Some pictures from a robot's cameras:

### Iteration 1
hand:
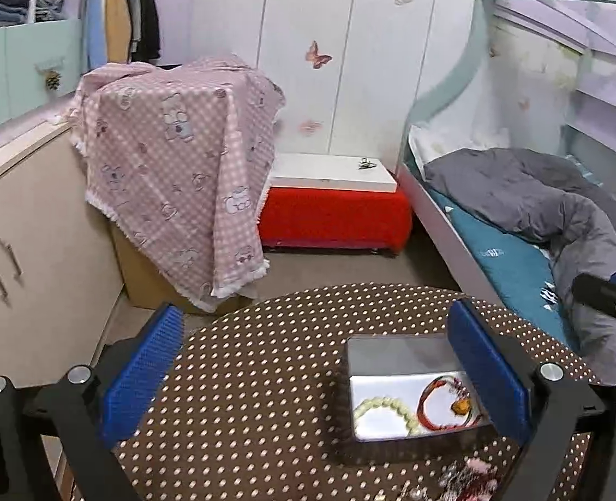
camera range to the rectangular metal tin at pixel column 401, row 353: 282 millimetres

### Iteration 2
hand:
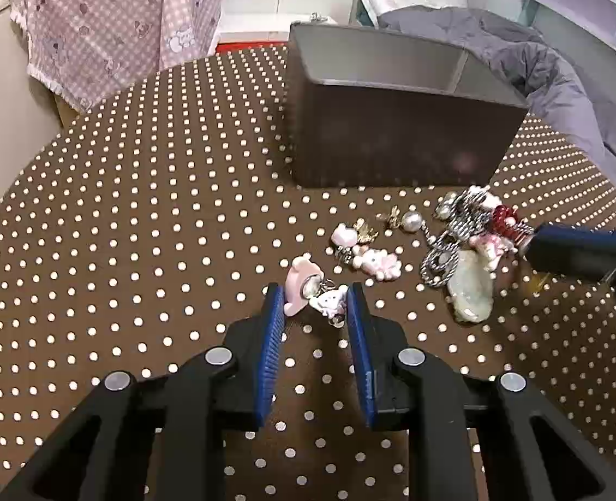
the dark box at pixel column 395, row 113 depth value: 156 millimetres
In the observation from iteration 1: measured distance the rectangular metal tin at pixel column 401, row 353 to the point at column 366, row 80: 1472 millimetres
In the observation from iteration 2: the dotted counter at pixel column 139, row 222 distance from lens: 162 millimetres

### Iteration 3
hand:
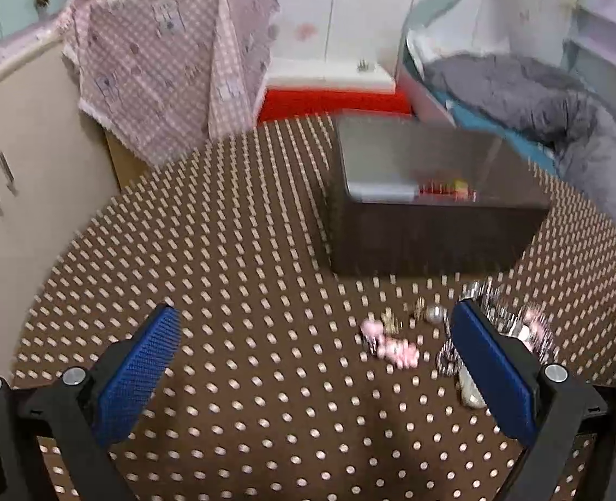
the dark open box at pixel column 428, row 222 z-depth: 180 millimetres
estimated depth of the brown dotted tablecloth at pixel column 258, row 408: 158 millimetres

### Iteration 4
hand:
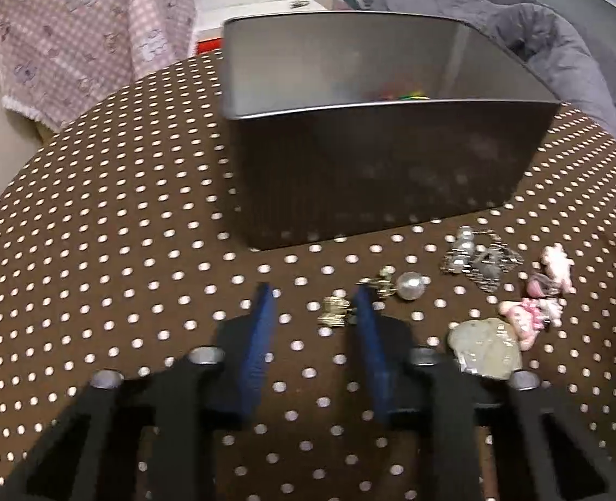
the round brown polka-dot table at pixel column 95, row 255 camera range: 139 millimetres
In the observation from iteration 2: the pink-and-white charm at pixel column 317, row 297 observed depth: 128 millimetres

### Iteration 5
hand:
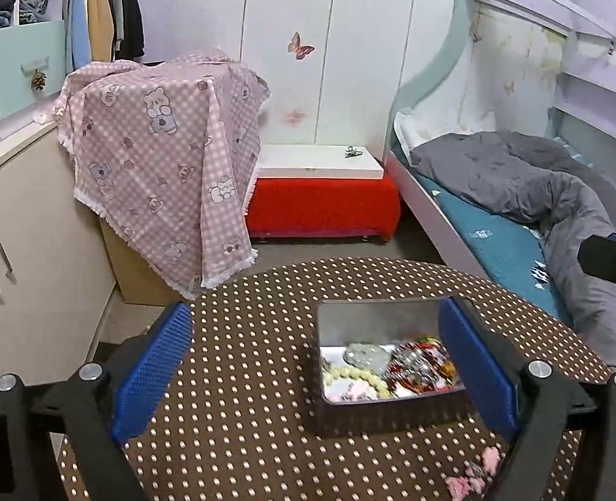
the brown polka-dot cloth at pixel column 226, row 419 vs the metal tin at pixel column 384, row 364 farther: the metal tin
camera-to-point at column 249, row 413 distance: 252 millimetres
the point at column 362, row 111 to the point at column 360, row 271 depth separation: 1159 millimetres
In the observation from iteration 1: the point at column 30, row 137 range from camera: 581 millimetres
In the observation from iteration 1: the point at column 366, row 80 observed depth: 1437 millimetres

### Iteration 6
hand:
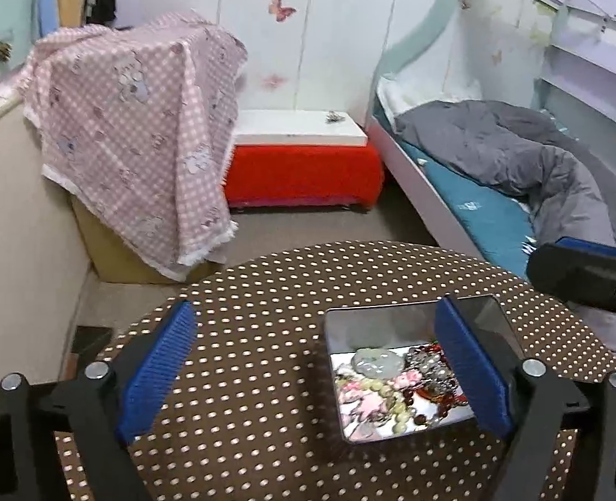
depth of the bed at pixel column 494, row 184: 1058 millimetres
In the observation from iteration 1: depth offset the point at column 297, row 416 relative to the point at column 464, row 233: -829 millimetres
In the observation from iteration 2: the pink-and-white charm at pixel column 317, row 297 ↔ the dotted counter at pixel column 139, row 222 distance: 103 millimetres
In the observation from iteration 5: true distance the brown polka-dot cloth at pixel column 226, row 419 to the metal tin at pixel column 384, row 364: 147 millimetres
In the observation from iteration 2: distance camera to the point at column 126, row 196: 171 millimetres
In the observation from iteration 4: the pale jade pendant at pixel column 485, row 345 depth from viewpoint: 112 millimetres
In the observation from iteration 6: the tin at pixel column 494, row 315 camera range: 238 millimetres
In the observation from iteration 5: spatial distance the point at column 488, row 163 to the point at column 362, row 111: 674 millimetres
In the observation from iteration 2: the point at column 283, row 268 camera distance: 159 millimetres
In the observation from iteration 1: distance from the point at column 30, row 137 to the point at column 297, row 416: 841 millimetres
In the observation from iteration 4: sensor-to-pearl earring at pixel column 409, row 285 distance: 128 millimetres
